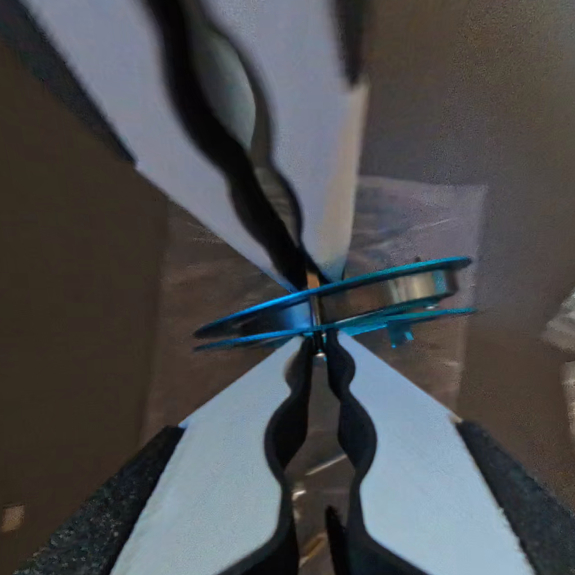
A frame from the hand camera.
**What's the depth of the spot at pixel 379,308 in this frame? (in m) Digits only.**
0.141

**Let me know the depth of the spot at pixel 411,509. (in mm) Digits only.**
68

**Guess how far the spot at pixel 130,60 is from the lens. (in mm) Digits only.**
118

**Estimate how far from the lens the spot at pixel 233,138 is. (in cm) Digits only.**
14.2

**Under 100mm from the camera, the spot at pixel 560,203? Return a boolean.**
false

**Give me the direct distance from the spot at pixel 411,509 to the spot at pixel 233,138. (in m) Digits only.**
0.112

